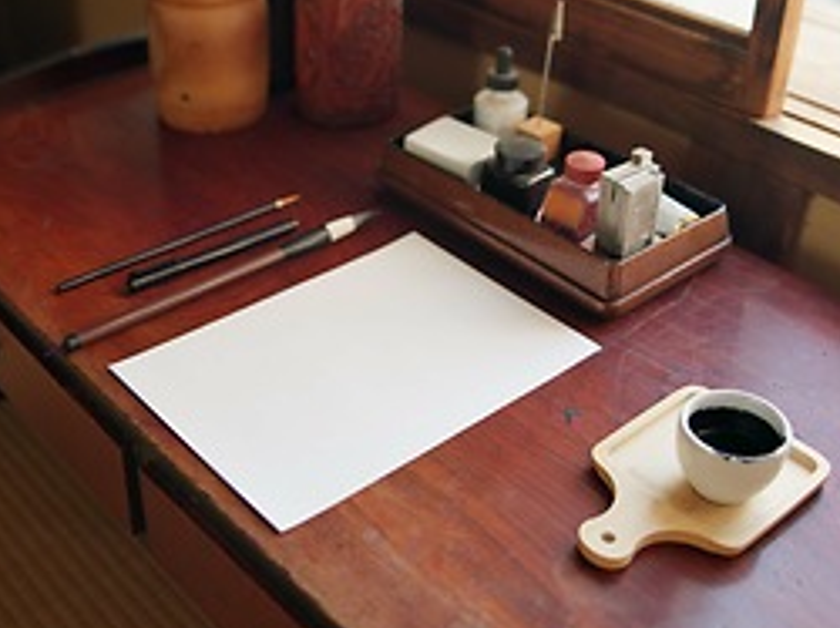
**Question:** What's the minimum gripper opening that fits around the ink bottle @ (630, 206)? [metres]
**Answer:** 0.036m

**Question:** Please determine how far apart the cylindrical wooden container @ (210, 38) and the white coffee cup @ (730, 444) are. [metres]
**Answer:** approx 0.511m

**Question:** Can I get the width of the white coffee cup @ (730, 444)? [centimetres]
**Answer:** roughly 6.1cm

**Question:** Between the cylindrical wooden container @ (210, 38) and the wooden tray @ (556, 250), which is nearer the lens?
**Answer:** the wooden tray

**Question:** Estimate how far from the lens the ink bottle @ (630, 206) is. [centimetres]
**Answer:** Roughly 92.6cm from the viewpoint.

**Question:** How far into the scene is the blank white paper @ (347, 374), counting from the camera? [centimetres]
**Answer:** The depth is 90.8cm.

